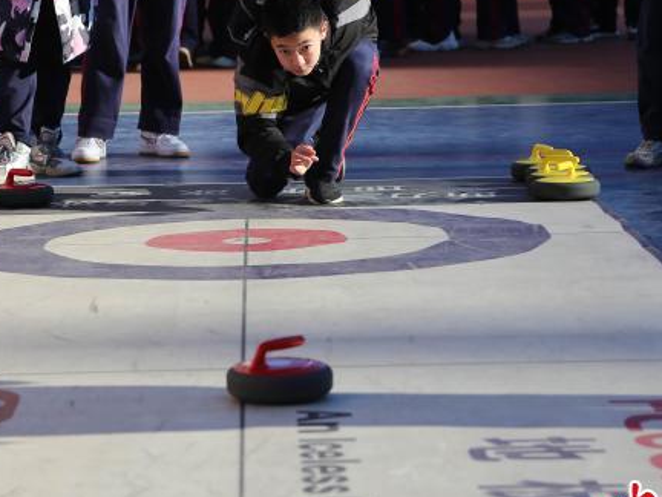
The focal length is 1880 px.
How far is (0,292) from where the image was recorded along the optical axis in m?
5.53

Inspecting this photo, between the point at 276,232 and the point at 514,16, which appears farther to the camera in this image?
the point at 514,16

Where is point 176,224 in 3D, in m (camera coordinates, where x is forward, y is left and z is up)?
(6.73, 0.55, 0.09)

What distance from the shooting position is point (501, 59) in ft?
43.7

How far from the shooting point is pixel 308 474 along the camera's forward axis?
3703mm

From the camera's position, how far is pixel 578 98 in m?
10.6

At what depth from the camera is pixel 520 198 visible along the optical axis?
7176mm

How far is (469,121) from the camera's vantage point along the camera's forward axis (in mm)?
9752

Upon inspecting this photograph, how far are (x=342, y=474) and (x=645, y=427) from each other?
28.0 inches

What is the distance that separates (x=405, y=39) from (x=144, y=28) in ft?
18.0

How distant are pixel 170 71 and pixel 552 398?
438cm

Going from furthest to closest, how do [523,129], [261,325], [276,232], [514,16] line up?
1. [514,16]
2. [523,129]
3. [276,232]
4. [261,325]

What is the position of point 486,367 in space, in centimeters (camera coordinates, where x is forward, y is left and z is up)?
(454, -37, -29)

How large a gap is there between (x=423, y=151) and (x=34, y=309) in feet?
12.1

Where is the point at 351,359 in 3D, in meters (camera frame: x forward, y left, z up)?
(4.64, -0.05, -0.27)

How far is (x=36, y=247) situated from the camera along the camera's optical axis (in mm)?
6279

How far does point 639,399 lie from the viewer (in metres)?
4.22

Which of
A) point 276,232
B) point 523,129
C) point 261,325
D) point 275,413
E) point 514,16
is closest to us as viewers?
point 275,413

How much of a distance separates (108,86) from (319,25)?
1.71 m

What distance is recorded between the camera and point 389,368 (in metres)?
4.54

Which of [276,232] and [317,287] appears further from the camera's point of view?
[276,232]

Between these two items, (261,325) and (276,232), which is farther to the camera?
(276,232)

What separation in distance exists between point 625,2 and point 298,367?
1076 cm
